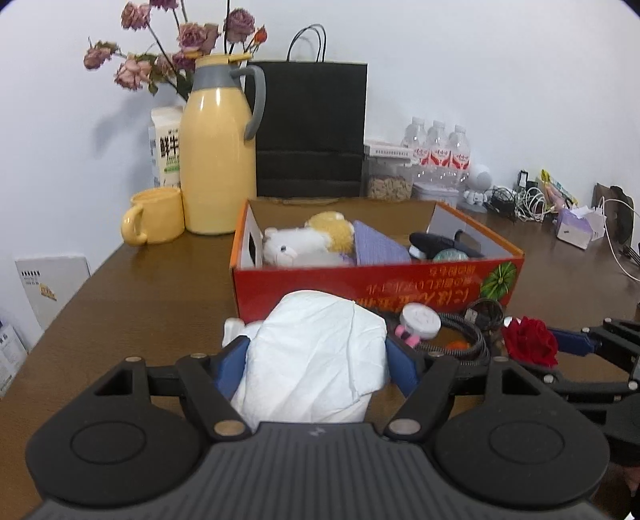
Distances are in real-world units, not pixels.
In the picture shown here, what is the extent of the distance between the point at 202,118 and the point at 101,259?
62.8 cm

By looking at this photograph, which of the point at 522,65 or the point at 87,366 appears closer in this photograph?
the point at 87,366

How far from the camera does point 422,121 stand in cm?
64.9

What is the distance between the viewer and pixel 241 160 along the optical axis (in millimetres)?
460

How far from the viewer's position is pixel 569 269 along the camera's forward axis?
437mm

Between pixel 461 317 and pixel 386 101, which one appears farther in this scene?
pixel 386 101

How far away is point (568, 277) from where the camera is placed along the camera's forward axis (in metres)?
0.405

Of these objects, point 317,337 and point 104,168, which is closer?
point 317,337

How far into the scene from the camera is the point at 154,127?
46.2 centimetres

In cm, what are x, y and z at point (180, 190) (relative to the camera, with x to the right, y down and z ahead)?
(-24.3, -13.5, 47.7)

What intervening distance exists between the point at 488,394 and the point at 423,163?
712 millimetres

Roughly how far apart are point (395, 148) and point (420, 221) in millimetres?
172

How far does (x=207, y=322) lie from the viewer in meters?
0.288

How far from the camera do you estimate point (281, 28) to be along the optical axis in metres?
0.537

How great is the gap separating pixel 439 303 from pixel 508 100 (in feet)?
2.554

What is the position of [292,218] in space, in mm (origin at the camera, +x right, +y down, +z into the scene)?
(-40, -76, 459)

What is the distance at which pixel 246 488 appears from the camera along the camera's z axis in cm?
4.1

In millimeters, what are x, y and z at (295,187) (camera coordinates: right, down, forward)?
(-48, -168, 617)

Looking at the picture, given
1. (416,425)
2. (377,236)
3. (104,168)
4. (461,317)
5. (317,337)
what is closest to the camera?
(416,425)

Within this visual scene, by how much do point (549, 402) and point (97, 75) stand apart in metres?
0.964

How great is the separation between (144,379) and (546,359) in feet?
0.811

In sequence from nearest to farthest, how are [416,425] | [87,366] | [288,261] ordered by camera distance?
[416,425]
[87,366]
[288,261]

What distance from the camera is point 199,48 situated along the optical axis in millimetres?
387
